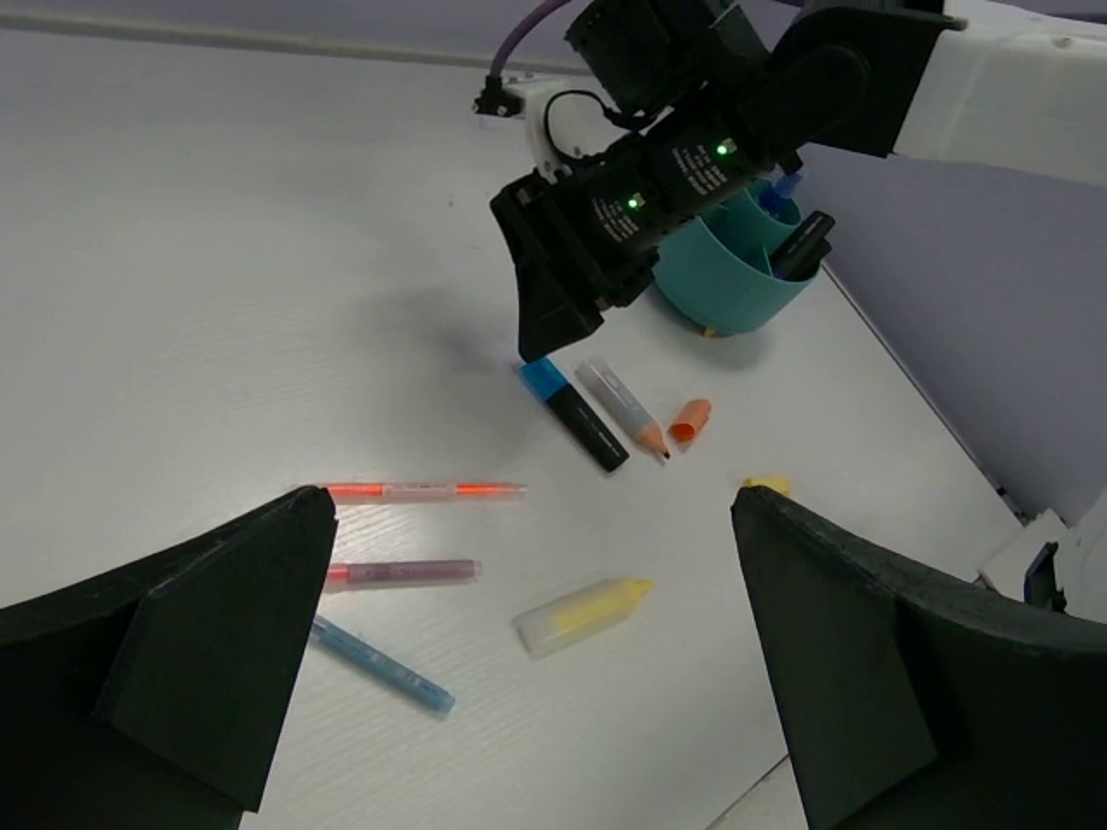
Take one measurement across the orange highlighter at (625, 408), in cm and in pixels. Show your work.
Actual size ≈ 10.0 cm
Endpoints: (585, 363), (667, 456)
Apparent size = √((667 - 585)² + (456 - 363)²) = 124 px
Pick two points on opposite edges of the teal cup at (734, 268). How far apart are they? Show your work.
Actual size ≈ 11.2 cm
Endpoints: (673, 305), (786, 238)
Apparent size = √((786 - 673)² + (305 - 238)²) = 131 px
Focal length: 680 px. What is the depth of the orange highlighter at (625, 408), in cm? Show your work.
Distance from the camera = focal length · actual size / apparent size = 680 · 10.0 / 124 = 54.8 cm
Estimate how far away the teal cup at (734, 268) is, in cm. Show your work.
Distance from the camera = focal length · actual size / apparent size = 680 · 11.2 / 131 = 58.1 cm
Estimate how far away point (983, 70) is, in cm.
27.8
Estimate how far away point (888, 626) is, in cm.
8.2
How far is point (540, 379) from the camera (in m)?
0.51
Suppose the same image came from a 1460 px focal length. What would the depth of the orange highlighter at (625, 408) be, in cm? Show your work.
Distance from the camera = focal length · actual size / apparent size = 1460 · 10.0 / 124 = 117.7 cm
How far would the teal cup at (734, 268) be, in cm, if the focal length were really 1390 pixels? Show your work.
Distance from the camera = focal length · actual size / apparent size = 1390 · 11.2 / 131 = 118.8 cm
